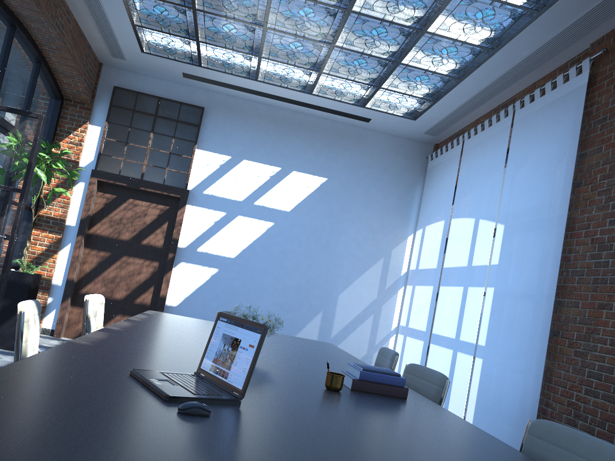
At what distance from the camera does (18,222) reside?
5.06 m

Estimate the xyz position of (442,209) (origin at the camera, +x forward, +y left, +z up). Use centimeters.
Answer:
(743, -189, 59)

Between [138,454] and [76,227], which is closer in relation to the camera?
[138,454]

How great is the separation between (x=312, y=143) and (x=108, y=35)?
3182 millimetres

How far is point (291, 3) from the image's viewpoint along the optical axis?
523cm

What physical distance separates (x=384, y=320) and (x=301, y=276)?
1482 mm

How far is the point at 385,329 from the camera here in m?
8.27

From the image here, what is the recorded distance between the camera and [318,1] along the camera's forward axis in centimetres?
509

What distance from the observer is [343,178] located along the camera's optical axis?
27.2 feet

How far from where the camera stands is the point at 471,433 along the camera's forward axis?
6.89 feet

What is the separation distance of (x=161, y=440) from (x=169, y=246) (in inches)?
269

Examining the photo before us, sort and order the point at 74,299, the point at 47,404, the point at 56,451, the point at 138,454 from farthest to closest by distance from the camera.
the point at 74,299
the point at 47,404
the point at 138,454
the point at 56,451

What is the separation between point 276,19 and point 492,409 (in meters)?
4.52

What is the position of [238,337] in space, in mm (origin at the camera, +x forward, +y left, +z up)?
(1991, 259, -322)

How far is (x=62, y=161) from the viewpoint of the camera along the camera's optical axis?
628cm

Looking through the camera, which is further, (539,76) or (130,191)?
(130,191)

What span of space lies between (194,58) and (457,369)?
5115mm

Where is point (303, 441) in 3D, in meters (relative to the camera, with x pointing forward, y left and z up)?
(1.52, 0.01, -0.54)

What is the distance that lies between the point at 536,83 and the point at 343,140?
125 inches

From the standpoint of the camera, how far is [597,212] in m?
4.34

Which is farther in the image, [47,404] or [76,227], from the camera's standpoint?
[76,227]

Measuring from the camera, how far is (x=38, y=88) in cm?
690

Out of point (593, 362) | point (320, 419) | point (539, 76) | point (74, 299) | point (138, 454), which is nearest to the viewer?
point (138, 454)
